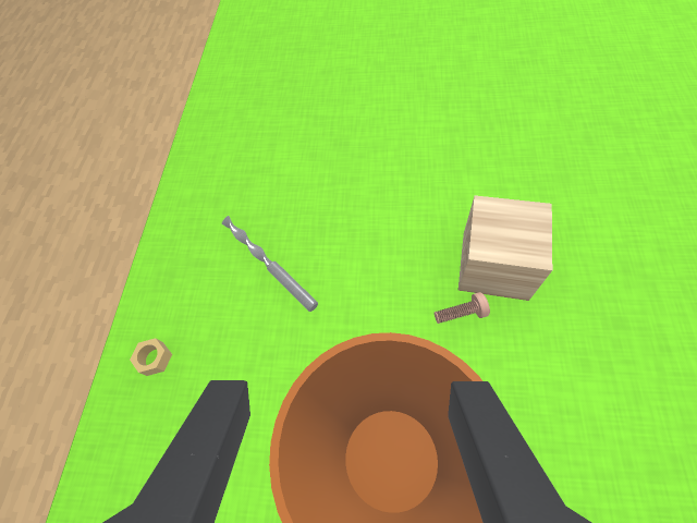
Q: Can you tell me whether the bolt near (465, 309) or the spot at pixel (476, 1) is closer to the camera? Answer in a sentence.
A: Pretty sure it's the bolt near (465, 309).
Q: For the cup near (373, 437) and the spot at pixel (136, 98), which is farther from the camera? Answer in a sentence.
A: The spot at pixel (136, 98) lies farther out.
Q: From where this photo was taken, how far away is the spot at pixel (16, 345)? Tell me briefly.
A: 108.1 cm.
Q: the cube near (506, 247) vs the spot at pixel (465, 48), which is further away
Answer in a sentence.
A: The spot at pixel (465, 48) is farther.
